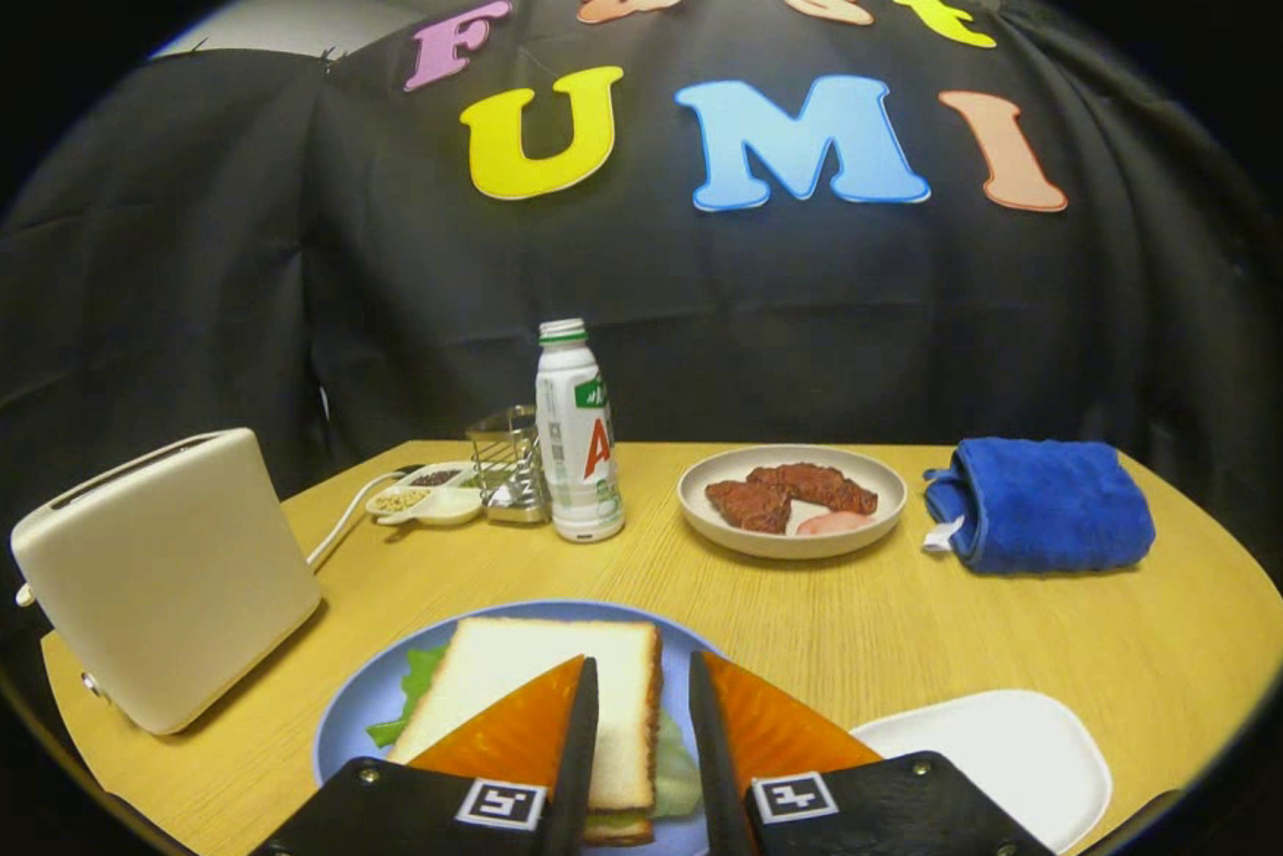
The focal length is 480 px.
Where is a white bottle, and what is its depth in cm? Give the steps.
Pixel: (573, 395)
Opposite edges: (539, 436), (611, 425)
Size in pixels = sqrt((611 - 539)^2 + (436 - 425)^2) = 73 px
Real size ≈ 6.1 cm
Distance from the camera = focal length * real size / size in pixels = 480 * 6.1 / 73 = 40.1 cm
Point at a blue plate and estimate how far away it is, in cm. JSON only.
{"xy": [345, 733], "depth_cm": 16.3}
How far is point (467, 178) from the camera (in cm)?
67.7
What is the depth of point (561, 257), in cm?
69.1
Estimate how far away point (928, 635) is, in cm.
23.9
